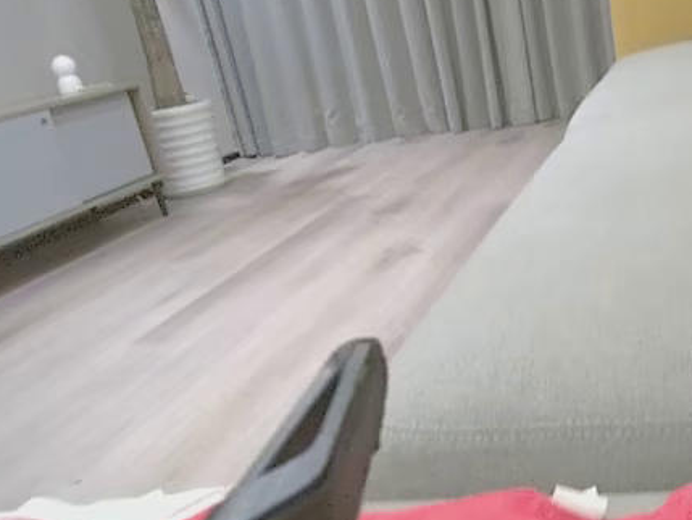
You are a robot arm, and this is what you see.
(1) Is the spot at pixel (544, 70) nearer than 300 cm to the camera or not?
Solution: No.
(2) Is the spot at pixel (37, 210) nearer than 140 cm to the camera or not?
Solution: No.
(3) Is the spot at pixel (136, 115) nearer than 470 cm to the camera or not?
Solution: Yes.
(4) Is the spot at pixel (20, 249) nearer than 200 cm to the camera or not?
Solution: No.
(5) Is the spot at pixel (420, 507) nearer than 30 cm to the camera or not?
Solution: No.
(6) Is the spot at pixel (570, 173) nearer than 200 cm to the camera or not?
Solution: Yes.
